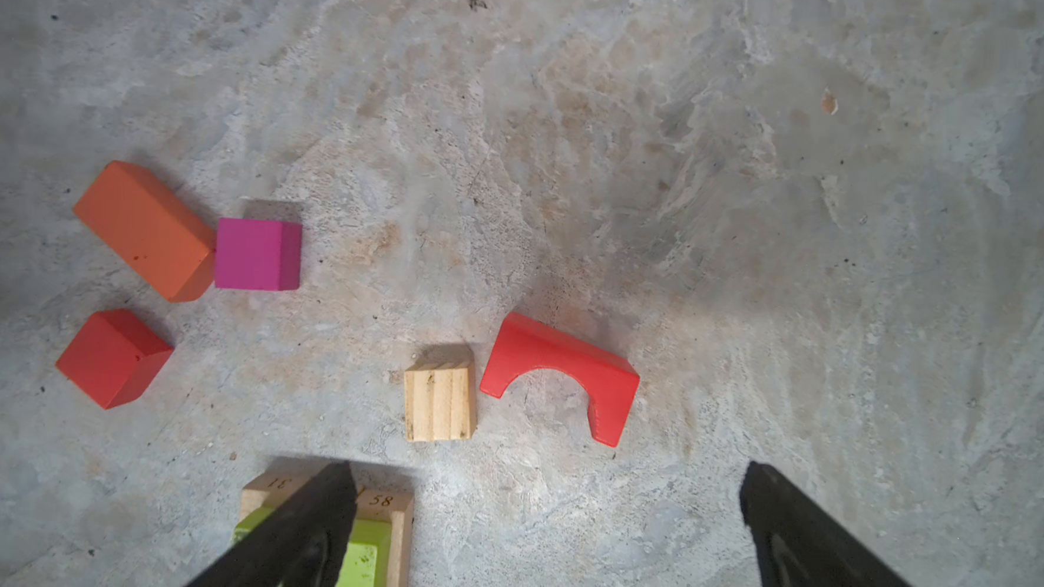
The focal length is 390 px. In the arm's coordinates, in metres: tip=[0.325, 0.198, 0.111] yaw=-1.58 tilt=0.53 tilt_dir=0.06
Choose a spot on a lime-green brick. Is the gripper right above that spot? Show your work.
Lime-green brick: pixel (367, 551)
Spot straight below the gripper: (549, 385)
Offset right in the image: about -0.074 m
Offset up in the image: about -0.057 m
Image right, in the arm's axes = (cos(yaw), sin(yaw)) = (cos(-1.58), sin(-1.58)) = (-0.009, -1.000)
Image up, in the arm's axes = (-sin(yaw), cos(yaw)) = (1.000, -0.009)
Move = offset right * image right + offset up * image up = -0.074 * (-0.009, -1.000) + (-0.057) * (1.000, -0.009) = (-0.056, 0.075) m
Goal = tip + move = (0.325, 0.198) + (-0.056, 0.075) = (0.269, 0.273) m
Distance to move = sqrt((-0.056)^2 + 0.075^2) = 0.094 m
Lined up (within 0.02 m)? 0.094 >= 0.02, so no
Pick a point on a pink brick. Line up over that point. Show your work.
Pink brick: pixel (257, 246)
Spot straight below the gripper: (549, 385)
Offset right in the image: about -0.132 m
Offset up in the image: about 0.063 m
Image right, in the arm's axes = (cos(yaw), sin(yaw)) = (cos(-1.58), sin(-1.58)) = (-0.009, -1.000)
Image up, in the arm's axes = (-sin(yaw), cos(yaw)) = (1.000, -0.009)
Move = offset right * image right + offset up * image up = -0.132 * (-0.009, -1.000) + 0.063 * (1.000, -0.009) = (0.064, 0.131) m
Goal = tip + move = (0.325, 0.198) + (0.064, 0.131) = (0.389, 0.329) m
Distance to move = sqrt(0.064^2 + 0.131^2) = 0.146 m
Lined up before the move (within 0.02 m)? 0.146 >= 0.02, so no
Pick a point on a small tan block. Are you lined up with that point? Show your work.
Small tan block: pixel (438, 384)
Spot straight below the gripper: (549, 385)
Offset right in the image: about -0.050 m
Offset up in the image: about 0.005 m
Image right, in the arm's axes = (cos(yaw), sin(yaw)) = (cos(-1.58), sin(-1.58)) = (-0.009, -1.000)
Image up, in the arm's axes = (-sin(yaw), cos(yaw)) = (1.000, -0.009)
Move = offset right * image right + offset up * image up = -0.050 * (-0.009, -1.000) + 0.005 * (1.000, -0.009) = (0.005, 0.050) m
Goal = tip + move = (0.325, 0.198) + (0.005, 0.050) = (0.330, 0.248) m
Distance to move = sqrt(0.005^2 + 0.050^2) = 0.050 m
Lined up (within 0.02 m)? 0.050 >= 0.02, so no
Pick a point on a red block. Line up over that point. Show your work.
Red block: pixel (115, 355)
Spot straight below the gripper: (549, 385)
Offset right in the image: about -0.197 m
Offset up in the image: about 0.017 m
Image right, in the arm's axes = (cos(yaw), sin(yaw)) = (cos(-1.58), sin(-1.58)) = (-0.009, -1.000)
Image up, in the arm's axes = (-sin(yaw), cos(yaw)) = (1.000, -0.009)
Move = offset right * image right + offset up * image up = -0.197 * (-0.009, -1.000) + 0.017 * (1.000, -0.009) = (0.019, 0.197) m
Goal = tip + move = (0.325, 0.198) + (0.019, 0.197) = (0.344, 0.395) m
Distance to move = sqrt(0.019^2 + 0.197^2) = 0.198 m
Lined up before the move (within 0.02 m)? 0.198 >= 0.02, so no
